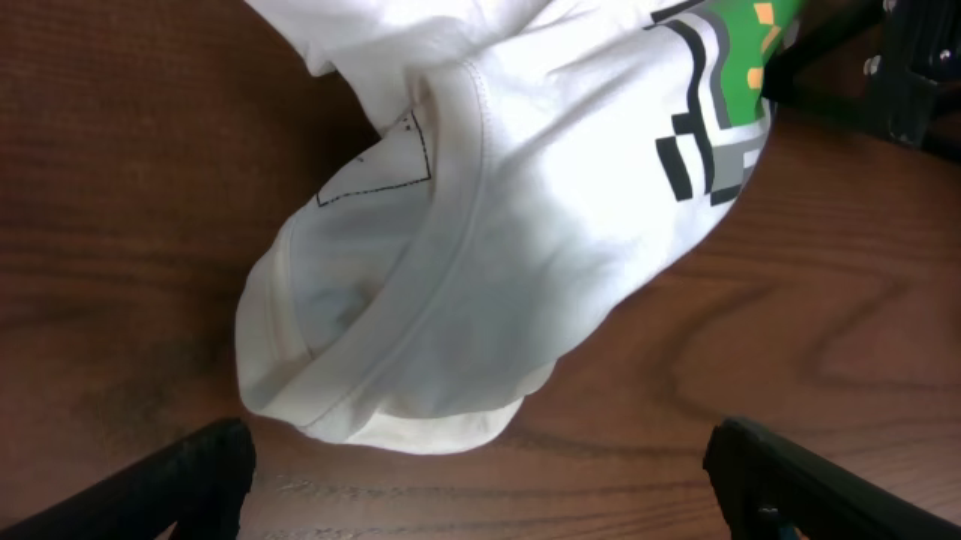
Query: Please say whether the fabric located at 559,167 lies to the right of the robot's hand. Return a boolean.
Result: true
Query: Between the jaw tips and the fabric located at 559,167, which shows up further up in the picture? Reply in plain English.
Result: The fabric located at 559,167 is further up in the picture.
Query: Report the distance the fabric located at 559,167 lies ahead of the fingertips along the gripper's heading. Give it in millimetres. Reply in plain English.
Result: Looking down the gripper's axis, the fingertips are behind the fabric located at 559,167 by 96mm.
